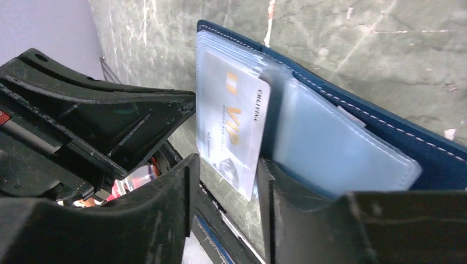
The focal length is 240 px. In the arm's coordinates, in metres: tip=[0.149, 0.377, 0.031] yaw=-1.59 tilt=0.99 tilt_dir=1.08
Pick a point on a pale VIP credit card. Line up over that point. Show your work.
Pale VIP credit card: pixel (232, 93)
Spot straight below the gripper: (237, 157)
Gap right in the image ≈ -0.002 m
Gap up in the image ≈ 0.042 m
Image right, in the arm's axes = (cos(yaw), sin(yaw)) = (cos(-1.59), sin(-1.59)) = (-0.019, -1.000)
Image up, in the arm's axes = (-sin(yaw), cos(yaw)) = (1.000, -0.019)
Move = gap right · image right + gap up · image up = -0.002 · (-0.019, -1.000) + 0.042 · (1.000, -0.019) = (0.042, 0.001) m
Target = tip + move = (0.149, 0.377) + (0.042, 0.001) = (0.191, 0.378) m
Distance to move = √(0.042² + 0.001²) = 0.042 m
Lined up to begin with (within 0.02 m)? 0.042 ≥ 0.02, so no
